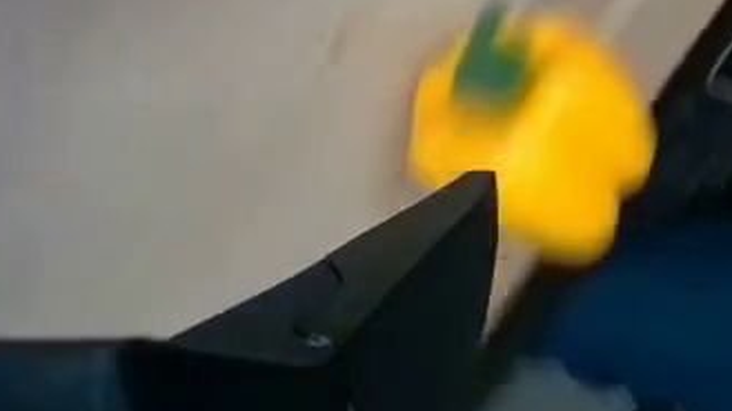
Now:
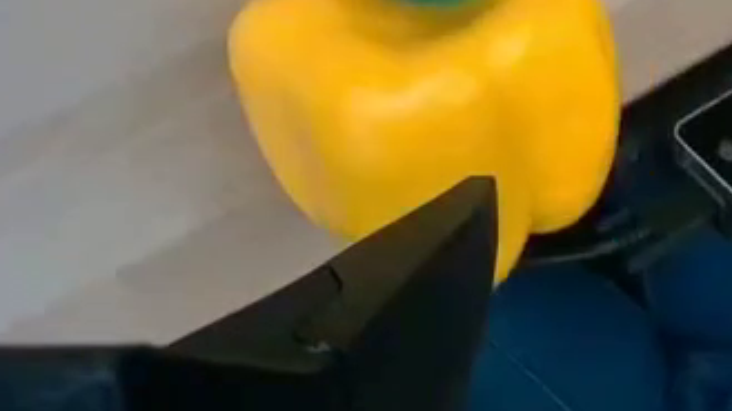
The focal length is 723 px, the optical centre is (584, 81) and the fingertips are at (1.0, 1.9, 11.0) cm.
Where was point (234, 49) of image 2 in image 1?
[413, 172]
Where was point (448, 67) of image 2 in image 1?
[520, 130]
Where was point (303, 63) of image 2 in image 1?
[450, 163]
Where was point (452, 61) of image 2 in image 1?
[521, 125]
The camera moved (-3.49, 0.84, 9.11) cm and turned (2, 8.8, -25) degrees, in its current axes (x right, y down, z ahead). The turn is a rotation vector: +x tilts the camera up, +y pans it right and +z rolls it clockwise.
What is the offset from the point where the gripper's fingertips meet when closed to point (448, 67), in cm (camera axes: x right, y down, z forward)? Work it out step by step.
In image 1: (520, 130)
Lens distortion: small
Corrected for the turn = (520, 130) rotated by (-2, -8.8, 25) degrees = (388, 99)
Shift in x = 388 - 448 = -60 px
Pixels from centre = 388 - 584 = -196 px
Depth = (focal length * move right - pixels from centre * move ahead) / shift = (723 * (-3.49) - (-196) * 9.11) / (-60) = (-2523.27 - (-1785.56)) / (-60) = -737.71 / (-60) = 12.3 cm
Right of the camera = (x - centre x) * depth / focal length = (448 - 584) * 12.3 / 723 = -2.3 cm
Down from the camera = (y - centre y) * depth / focal length = (67 - 81) * 12.3 / 723 = -0.2 cm
Offset = (right, down, depth) - fingertips = (-2.3, -0.2, 12.3) - (1.0, 1.9, 11.0) = (-3.3, -2.1, 1.3) cm
Would the fingertips close on that exact spot? no
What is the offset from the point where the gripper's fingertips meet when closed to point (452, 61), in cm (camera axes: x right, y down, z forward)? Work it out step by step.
In image 1: (521, 125)
Lens distortion: small
Corrected for the turn = (521, 125) rotated by (-2, -8.8, 25) degrees = (391, 95)
Shift in x = 391 - 452 = -61 px
Pixels from centre = 391 - 584 = -193 px
Depth = (focal length * move right - pixels from centre * move ahead) / shift = (723 * (-3.49) - (-193) * 9.11) / (-61) = (-2523.27 - (-1758.23)) / (-61) = -765.04 / (-61) = 12.5 cm
Right of the camera = (x - centre x) * depth / focal length = (452 - 584) * 12.5 / 723 = -2.3 cm
Down from the camera = (y - centre y) * depth / focal length = (61 - 81) * 12.5 / 723 = -0.3 cm
Offset = (right, down, depth) - fingertips = (-2.3, -0.3, 12.5) - (1.0, 1.9, 11.0) = (-3.3, -2.2, 1.5) cm
Would the fingertips close on that exact spot? no
